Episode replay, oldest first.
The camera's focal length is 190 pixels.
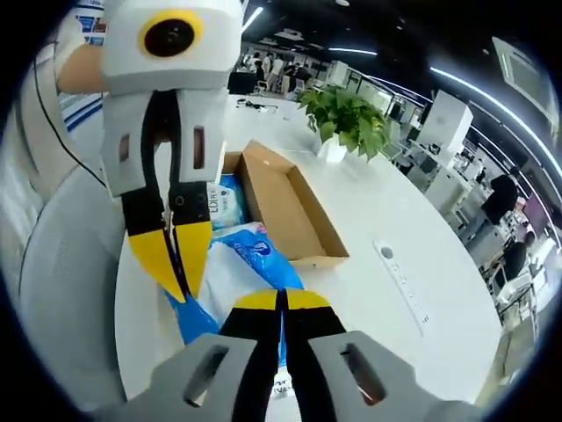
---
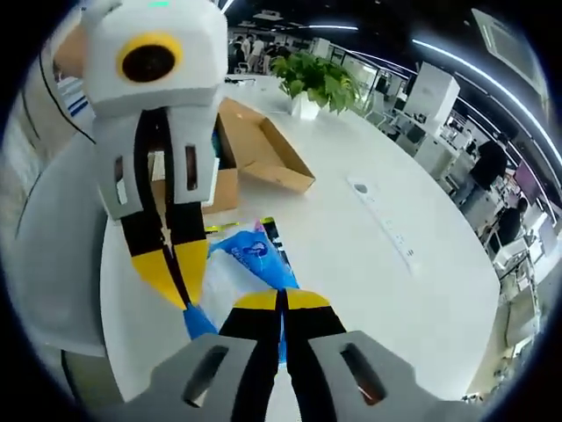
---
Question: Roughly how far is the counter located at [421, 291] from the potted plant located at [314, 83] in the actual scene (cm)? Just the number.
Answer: 71.8

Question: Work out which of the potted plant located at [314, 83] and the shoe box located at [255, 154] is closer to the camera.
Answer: shoe box

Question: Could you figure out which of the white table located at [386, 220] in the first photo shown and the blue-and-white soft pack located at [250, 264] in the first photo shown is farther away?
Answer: white table

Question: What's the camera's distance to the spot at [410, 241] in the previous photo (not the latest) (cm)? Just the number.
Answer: 47.0

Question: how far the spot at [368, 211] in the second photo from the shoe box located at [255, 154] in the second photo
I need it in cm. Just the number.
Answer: 28.6

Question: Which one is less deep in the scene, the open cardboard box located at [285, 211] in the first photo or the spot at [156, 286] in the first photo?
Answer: spot at [156, 286] in the first photo

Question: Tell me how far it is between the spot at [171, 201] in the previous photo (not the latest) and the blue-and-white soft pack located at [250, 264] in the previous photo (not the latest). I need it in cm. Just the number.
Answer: 7.4

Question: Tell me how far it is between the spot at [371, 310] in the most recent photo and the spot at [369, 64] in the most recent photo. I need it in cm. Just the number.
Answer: 673.3

